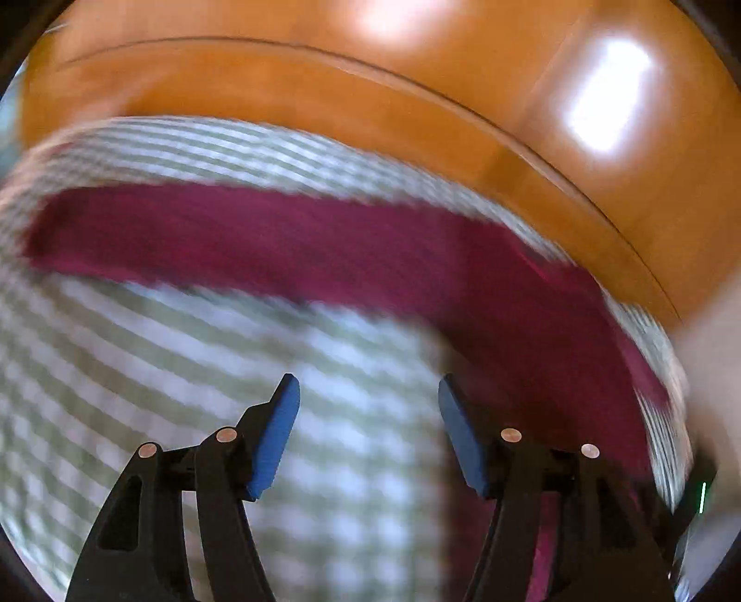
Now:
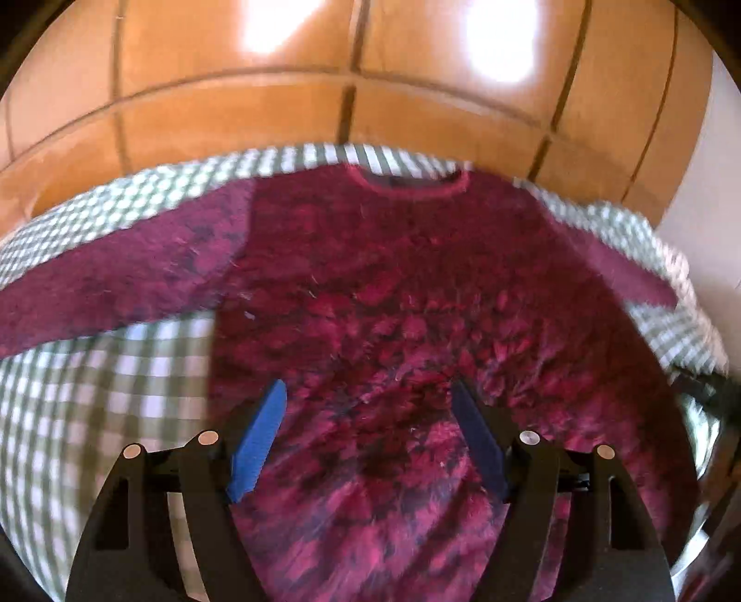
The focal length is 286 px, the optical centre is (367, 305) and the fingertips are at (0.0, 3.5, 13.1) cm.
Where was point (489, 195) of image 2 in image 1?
[581, 287]
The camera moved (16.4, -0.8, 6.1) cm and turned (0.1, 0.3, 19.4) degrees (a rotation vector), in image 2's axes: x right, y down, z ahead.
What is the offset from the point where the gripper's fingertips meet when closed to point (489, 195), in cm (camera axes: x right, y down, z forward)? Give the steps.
In image 1: (581, 287)
Lens distortion: too large to triangulate
Depth by eye: about 29.1 cm
Right of the camera: about 14.1 cm
Down from the camera: about -12.7 cm
From the fingertips = (right, down, depth) - fingertips = (14.1, -12.7, 29.1) - (0.0, 3.5, 13.1) = (14.1, -16.2, 16.0) cm
Is that point where the fingertips would close? no
